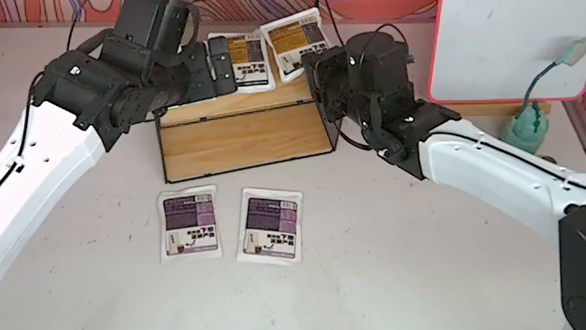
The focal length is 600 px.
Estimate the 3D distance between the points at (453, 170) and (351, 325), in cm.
36.6
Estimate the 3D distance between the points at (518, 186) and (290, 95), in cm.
42.1
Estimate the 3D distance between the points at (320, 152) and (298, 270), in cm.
21.2
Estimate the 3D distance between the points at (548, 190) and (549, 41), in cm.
58.1
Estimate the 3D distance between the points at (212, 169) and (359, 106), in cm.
35.2
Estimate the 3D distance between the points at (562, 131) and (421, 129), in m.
0.576
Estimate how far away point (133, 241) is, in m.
0.931
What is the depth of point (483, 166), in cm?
57.6
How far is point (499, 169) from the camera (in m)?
0.566
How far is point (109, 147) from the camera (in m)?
0.520
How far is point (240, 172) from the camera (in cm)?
101.1
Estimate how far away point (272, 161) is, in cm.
102.4
